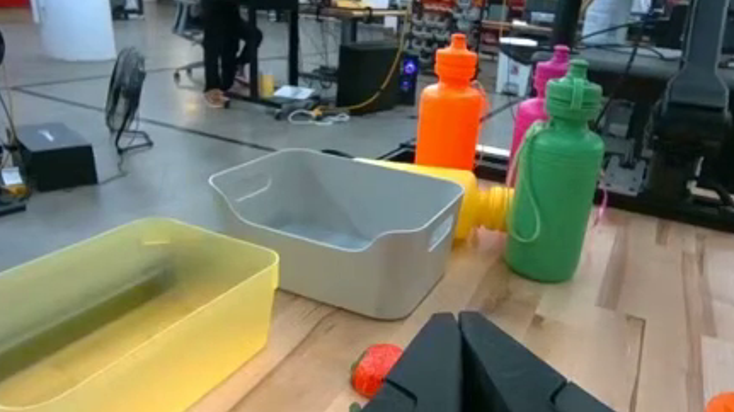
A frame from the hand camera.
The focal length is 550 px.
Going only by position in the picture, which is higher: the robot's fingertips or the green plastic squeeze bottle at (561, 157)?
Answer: the green plastic squeeze bottle at (561, 157)
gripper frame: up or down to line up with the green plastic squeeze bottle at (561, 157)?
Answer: down
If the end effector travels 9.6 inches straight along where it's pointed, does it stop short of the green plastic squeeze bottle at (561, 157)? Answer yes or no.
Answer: yes
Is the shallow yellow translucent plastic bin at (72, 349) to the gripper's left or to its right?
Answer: left
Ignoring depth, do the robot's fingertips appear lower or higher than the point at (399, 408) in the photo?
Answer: higher
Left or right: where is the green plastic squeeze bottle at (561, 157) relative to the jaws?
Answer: right
